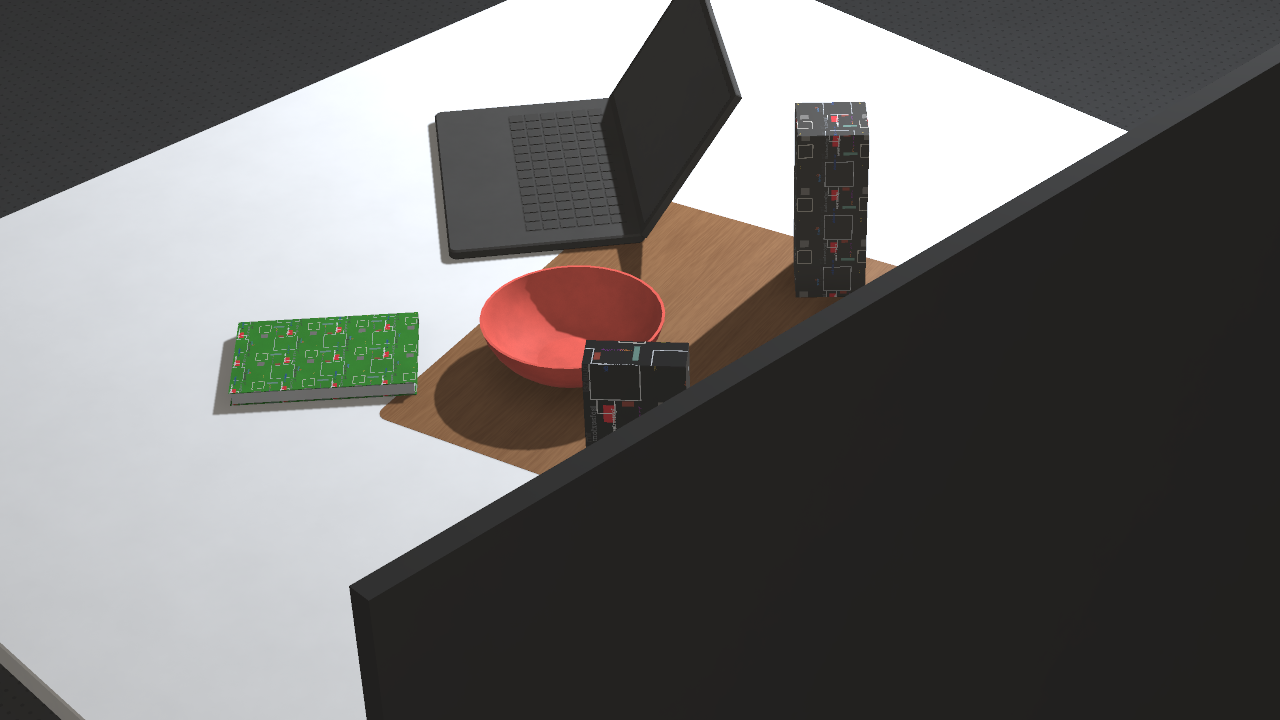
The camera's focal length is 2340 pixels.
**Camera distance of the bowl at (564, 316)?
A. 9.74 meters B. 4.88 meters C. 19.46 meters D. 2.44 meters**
D

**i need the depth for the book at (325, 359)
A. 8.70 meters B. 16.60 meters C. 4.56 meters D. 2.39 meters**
D

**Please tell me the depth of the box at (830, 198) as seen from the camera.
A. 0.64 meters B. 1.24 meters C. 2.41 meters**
C

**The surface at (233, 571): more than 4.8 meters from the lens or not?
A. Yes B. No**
B

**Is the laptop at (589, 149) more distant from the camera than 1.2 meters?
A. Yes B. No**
A

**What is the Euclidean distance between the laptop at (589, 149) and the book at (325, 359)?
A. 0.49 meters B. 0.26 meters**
A

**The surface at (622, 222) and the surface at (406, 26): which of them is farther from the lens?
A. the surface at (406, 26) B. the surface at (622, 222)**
A

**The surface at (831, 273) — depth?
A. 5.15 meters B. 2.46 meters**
B

